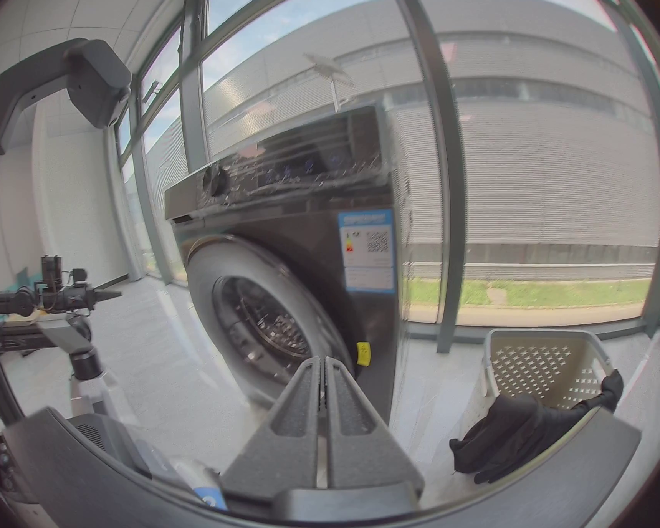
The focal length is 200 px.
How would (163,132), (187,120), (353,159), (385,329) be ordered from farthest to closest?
(163,132), (187,120), (385,329), (353,159)

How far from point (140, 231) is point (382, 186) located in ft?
11.072

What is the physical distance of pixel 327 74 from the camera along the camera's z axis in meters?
0.688

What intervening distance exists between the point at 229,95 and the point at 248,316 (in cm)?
133.6

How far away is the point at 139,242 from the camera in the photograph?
2.280 meters

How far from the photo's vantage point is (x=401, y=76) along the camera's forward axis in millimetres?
591

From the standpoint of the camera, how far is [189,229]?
15.82 inches

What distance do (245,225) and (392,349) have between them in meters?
0.307

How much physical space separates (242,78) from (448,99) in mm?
1141

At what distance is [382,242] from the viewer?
0.233 m

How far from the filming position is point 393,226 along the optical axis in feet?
0.731

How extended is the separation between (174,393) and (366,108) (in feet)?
3.999

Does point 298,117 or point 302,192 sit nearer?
point 302,192

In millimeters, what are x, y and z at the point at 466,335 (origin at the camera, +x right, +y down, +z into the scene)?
(651, 342, 823)

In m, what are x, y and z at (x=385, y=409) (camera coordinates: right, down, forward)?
(0.116, 0.296, 0.351)

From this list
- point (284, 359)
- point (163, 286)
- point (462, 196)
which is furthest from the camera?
point (163, 286)

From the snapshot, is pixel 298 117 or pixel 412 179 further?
pixel 298 117

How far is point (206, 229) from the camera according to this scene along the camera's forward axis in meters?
0.367

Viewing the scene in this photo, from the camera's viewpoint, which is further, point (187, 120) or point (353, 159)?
point (187, 120)

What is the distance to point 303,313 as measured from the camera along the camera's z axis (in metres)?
0.285

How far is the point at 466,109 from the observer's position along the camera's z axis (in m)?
0.554

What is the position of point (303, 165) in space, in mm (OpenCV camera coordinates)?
(-32, -123, 230)

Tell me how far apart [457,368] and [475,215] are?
636mm
